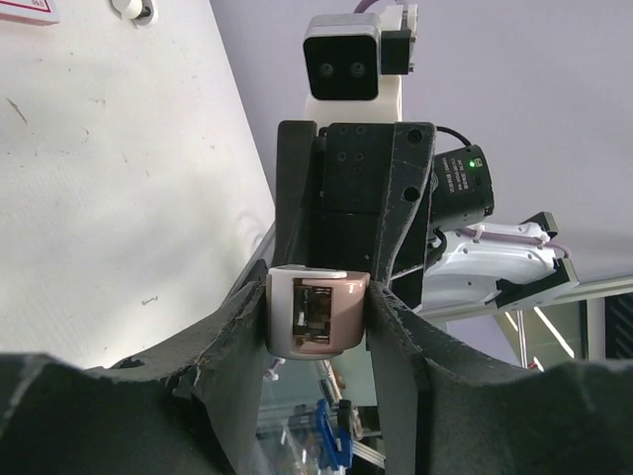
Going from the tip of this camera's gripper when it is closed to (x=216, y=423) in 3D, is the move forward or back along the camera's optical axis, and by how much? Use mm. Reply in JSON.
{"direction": "back", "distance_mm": 75}

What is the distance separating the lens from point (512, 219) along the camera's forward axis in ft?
2.438

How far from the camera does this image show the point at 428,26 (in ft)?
2.066

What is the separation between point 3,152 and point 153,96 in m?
0.205

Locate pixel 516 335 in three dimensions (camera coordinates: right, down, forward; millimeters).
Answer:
(1700, 804, 3275)

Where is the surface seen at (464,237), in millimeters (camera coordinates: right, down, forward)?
(151, -5, 398)

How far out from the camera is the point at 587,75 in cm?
62.9

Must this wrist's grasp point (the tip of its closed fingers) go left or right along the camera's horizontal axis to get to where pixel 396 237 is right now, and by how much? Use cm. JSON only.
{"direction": "right", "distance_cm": 3.6}

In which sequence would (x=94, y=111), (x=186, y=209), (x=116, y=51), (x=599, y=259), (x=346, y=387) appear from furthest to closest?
(x=346, y=387) > (x=599, y=259) > (x=186, y=209) > (x=116, y=51) > (x=94, y=111)

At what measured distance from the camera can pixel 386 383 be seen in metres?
0.101

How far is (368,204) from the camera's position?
21.9 cm

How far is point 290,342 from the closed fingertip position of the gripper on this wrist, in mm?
33

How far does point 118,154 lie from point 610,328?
4.620 metres

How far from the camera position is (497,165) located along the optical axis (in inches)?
27.80

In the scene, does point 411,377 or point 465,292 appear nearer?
point 411,377

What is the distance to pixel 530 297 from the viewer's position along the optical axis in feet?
1.544

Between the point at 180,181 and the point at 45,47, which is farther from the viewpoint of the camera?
the point at 180,181

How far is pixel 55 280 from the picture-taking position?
243 millimetres

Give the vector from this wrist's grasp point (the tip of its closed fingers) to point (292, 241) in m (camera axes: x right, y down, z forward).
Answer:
(-0.012, -0.018, 0.036)

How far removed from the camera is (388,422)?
9.8 cm

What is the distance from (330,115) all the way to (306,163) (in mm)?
50

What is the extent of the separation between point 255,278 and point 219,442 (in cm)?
49.3

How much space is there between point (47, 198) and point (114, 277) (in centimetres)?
7.4

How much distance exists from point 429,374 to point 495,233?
0.392m

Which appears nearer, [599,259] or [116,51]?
[116,51]

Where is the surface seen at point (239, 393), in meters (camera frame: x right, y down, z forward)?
(-0.019, 0.037, 0.095)

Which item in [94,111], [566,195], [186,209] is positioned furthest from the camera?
[566,195]
